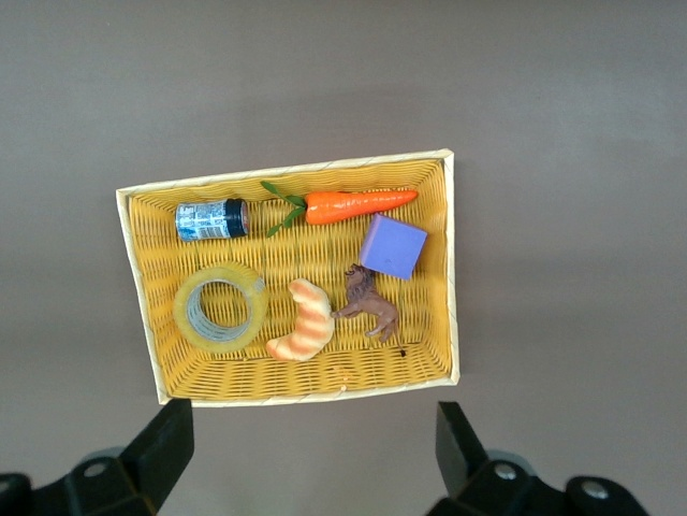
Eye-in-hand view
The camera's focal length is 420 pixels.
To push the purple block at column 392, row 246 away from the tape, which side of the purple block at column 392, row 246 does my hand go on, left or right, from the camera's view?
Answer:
left
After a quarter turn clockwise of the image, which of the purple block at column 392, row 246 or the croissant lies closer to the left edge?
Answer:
the croissant
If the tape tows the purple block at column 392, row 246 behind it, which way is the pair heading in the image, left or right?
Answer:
left
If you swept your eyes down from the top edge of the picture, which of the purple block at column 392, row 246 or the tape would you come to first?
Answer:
the purple block
